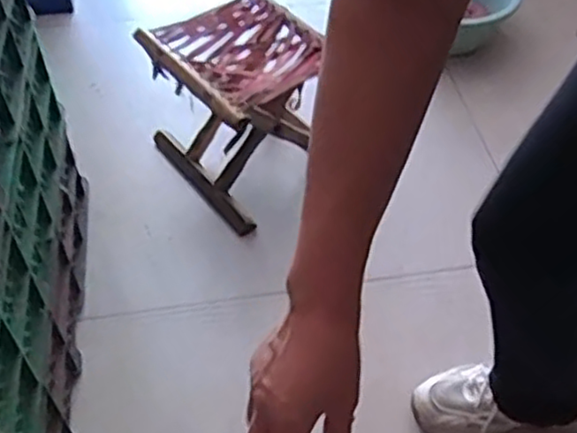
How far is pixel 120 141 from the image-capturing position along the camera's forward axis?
1.305m

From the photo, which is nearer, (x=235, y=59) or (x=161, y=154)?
(x=235, y=59)

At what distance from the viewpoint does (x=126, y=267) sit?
1.122 meters

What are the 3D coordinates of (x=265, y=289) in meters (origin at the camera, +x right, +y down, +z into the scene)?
(-0.036, 0.116, 1.093)

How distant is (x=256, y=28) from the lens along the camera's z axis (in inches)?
45.46

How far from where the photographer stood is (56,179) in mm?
1012

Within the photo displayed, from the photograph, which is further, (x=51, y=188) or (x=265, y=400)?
(x=51, y=188)

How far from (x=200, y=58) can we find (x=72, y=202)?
1.000 ft

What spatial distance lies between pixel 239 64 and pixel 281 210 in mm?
291

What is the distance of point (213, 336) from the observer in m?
1.049

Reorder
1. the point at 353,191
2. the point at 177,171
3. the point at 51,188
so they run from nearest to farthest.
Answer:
the point at 353,191 < the point at 51,188 < the point at 177,171

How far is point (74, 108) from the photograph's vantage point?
1.333 metres

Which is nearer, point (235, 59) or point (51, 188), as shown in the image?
point (51, 188)

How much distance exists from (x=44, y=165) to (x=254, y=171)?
0.414m

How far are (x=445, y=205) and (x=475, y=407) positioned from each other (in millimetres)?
367

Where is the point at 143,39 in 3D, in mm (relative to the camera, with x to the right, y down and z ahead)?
(-236, -289, 1133)

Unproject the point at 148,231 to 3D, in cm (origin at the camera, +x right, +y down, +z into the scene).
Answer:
(-23.7, 2.6, 117.1)

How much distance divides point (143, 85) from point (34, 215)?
22.90 inches

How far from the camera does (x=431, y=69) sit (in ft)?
1.430

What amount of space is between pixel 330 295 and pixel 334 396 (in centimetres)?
7.2

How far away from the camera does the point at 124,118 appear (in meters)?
1.329

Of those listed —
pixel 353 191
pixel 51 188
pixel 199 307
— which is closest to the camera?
pixel 353 191

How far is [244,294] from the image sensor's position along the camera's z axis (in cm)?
109.3
